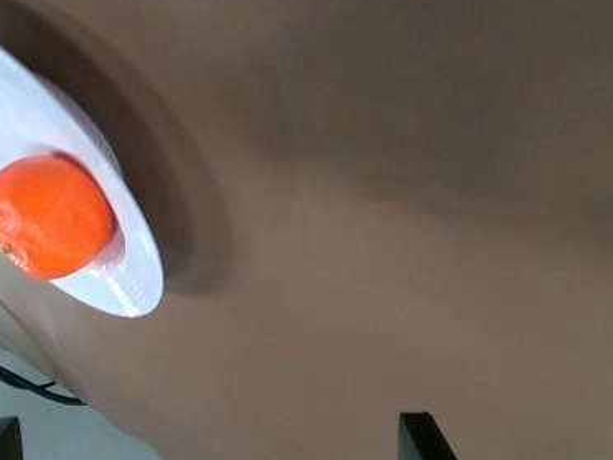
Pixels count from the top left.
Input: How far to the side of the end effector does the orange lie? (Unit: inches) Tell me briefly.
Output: My estimate is 3.9in to the left.
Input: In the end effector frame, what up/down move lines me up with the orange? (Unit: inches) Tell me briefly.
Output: That's 1.1in up, gripper frame.
